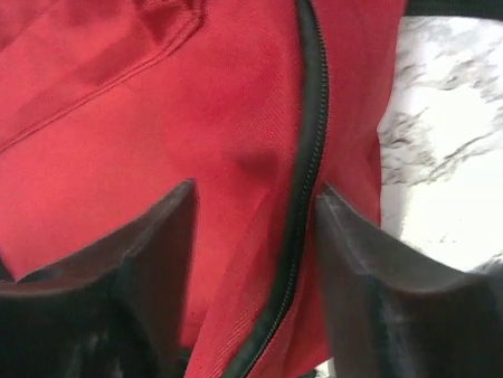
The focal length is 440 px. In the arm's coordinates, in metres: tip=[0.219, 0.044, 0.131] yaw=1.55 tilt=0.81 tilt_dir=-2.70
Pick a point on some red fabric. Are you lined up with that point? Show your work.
Red fabric: pixel (108, 56)
Going straight down, the gripper lands at: (267, 184)
Offset right in the image ≈ -0.092 m
Offset up in the image ≈ 0.047 m
Image right, in the arm's axes = (cos(yaw), sin(yaw)) = (cos(1.55), sin(1.55)) = (0.021, 1.000)
Image up, in the arm's axes = (-sin(yaw), cos(yaw)) = (-1.000, 0.021)
Move = offset right × image right + offset up × image up = -0.092 × (0.021, 1.000) + 0.047 × (-1.000, 0.021) = (-0.049, -0.091) m
New position = tip + move = (0.219, 0.044) + (-0.049, -0.091) = (0.170, -0.047) m
Length of the move = √((-0.049)² + (-0.091)²) = 0.103 m
Lined up (within 0.02 m)? 0.103 ≥ 0.02, so no
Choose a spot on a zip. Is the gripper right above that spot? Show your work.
Zip: pixel (315, 87)
Going straight down, the gripper lands at: (267, 184)
Offset right in the image ≈ 0.017 m
Offset up in the image ≈ 0.035 m
Image right, in the arm's axes = (cos(yaw), sin(yaw)) = (cos(1.55), sin(1.55)) = (0.021, 1.000)
Image up, in the arm's axes = (-sin(yaw), cos(yaw)) = (-1.000, 0.021)
Move = offset right × image right + offset up × image up = 0.017 × (0.021, 1.000) + 0.035 × (-1.000, 0.021) = (-0.035, 0.018) m
New position = tip + move = (0.219, 0.044) + (-0.035, 0.018) = (0.184, 0.062) m
Length of the move = √((-0.035)² + 0.018²) = 0.039 m
Lined up (within 0.02 m)? 0.039 ≥ 0.02, so no
